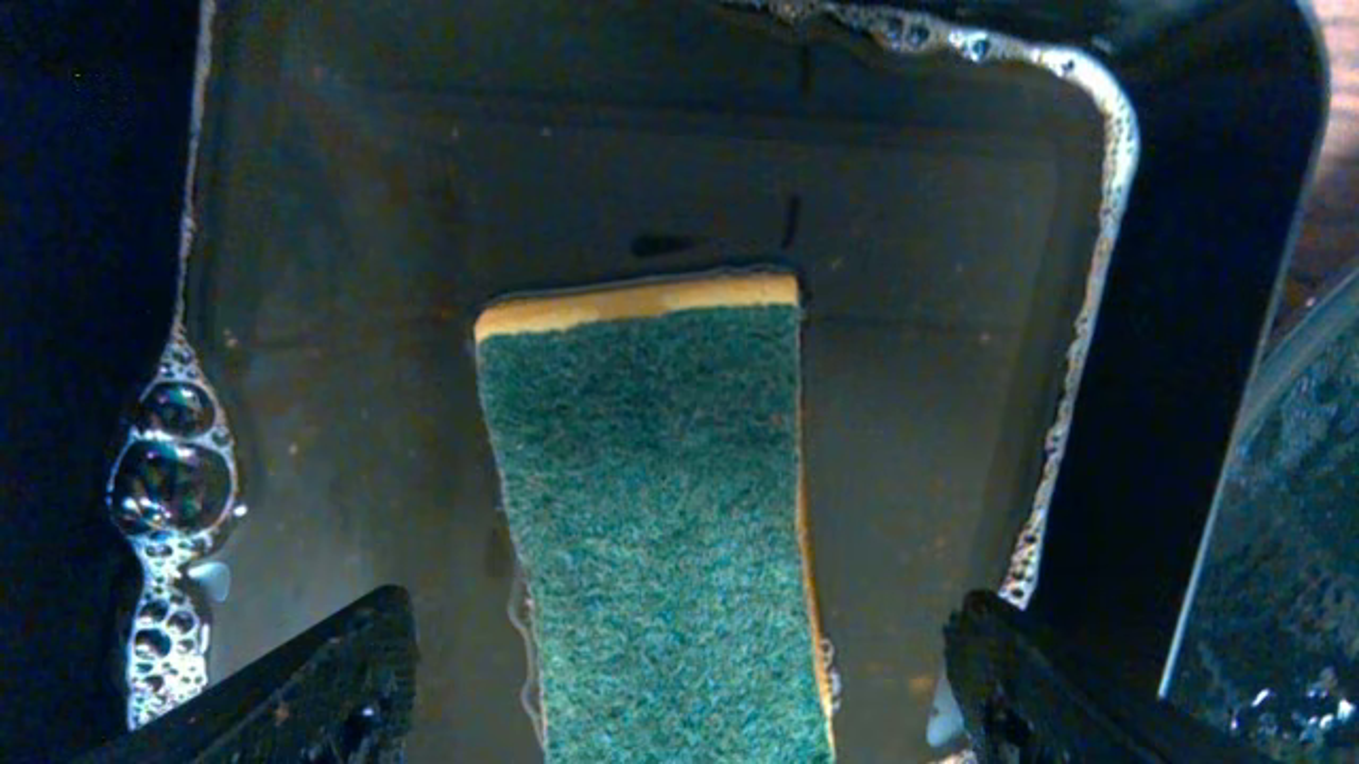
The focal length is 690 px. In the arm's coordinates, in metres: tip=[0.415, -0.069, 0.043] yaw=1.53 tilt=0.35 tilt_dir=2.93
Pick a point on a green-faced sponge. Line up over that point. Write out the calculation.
Green-faced sponge: at (648, 510)
Spot straight below the gripper: (671, 566)
Error right in the image ≈ -0.004 m
Error up in the image ≈ 0.010 m
Image right, in the arm's axes = (cos(yaw), sin(yaw)) = (cos(1.53), sin(1.53)) = (0.041, 0.999)
Image up, in the arm's axes = (-sin(yaw), cos(yaw)) = (-0.999, 0.041)
Move = error right * image right + error up * image up = -0.004 * (0.041, 0.999) + 0.010 * (-0.999, 0.041) = (-0.010, -0.004) m
Goal = tip + move = (0.415, -0.069) + (-0.010, -0.004) = (0.405, -0.073) m
Length of the move = sqrt((-0.010)^2 + (-0.004)^2) = 0.011 m
Already lined up (within 0.02 m)? 0.011 < 0.02, so yes
